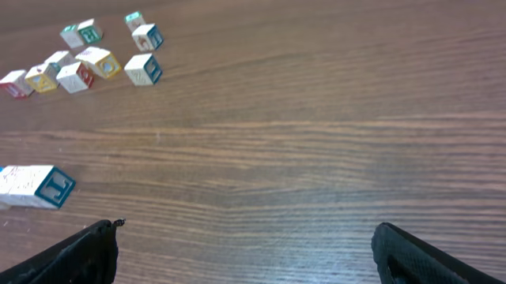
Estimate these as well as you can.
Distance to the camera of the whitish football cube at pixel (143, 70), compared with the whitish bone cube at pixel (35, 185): farther.
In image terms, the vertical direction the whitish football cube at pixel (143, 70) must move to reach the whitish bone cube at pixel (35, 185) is down.
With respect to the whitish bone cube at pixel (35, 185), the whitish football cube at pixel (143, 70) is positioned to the right in the frame.
